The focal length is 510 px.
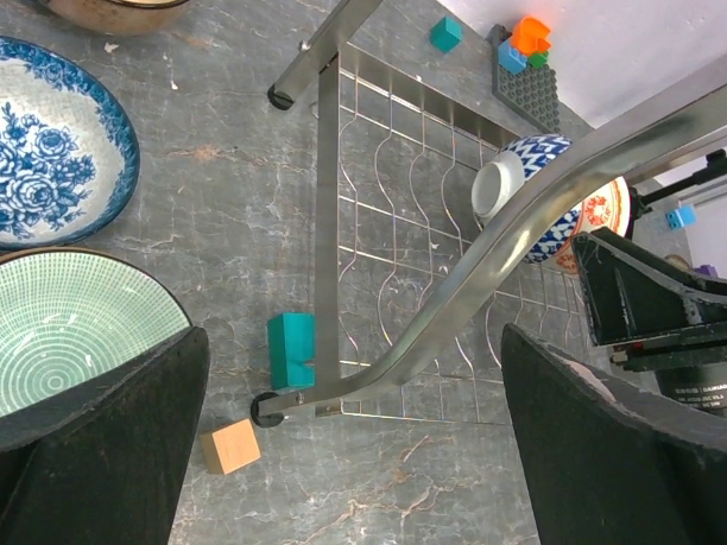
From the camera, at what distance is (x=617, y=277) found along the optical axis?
1.133 feet

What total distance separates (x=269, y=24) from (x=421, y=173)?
0.654 feet

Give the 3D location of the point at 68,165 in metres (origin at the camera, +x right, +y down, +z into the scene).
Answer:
(-0.177, -0.064, 0.304)

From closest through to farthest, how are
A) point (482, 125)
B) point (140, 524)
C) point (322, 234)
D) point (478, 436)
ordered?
point (140, 524) < point (322, 234) < point (478, 436) < point (482, 125)

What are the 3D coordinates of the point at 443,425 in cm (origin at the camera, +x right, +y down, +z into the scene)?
(6.8, 13.1, 43.7)

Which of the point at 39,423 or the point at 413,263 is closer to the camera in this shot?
the point at 39,423

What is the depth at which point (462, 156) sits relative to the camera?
529mm

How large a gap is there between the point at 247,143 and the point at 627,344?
1.038 feet

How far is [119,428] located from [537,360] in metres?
0.088

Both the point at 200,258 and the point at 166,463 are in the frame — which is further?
the point at 200,258

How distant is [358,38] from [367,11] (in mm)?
192

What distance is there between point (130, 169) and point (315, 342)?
0.150 m

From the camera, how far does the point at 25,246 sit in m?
0.250

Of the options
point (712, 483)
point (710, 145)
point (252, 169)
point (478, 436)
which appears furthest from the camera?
point (710, 145)

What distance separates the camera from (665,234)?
2.825ft

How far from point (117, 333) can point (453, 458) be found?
0.291m

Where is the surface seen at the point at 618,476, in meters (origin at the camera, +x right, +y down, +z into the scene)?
(0.041, 0.033, 0.082)

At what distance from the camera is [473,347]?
48.8 cm

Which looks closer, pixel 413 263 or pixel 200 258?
pixel 200 258

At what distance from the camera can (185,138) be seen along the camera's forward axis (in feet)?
1.228

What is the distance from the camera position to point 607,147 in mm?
163

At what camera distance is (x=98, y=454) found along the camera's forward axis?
0.277 ft

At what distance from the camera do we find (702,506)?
62 mm
